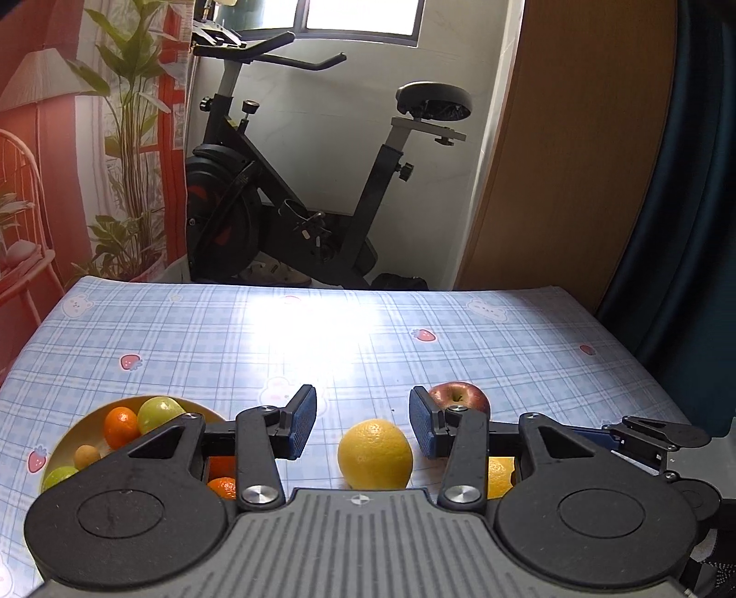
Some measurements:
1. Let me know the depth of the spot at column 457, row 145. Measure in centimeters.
107.0 cm
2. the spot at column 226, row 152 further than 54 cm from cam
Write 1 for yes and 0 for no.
1
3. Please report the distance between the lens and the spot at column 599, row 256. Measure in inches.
22.8 in
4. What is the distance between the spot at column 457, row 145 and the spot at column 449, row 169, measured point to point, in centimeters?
9.7 cm
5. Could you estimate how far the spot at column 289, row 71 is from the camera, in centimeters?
108.7 cm
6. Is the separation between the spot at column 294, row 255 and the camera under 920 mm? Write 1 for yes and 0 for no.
0
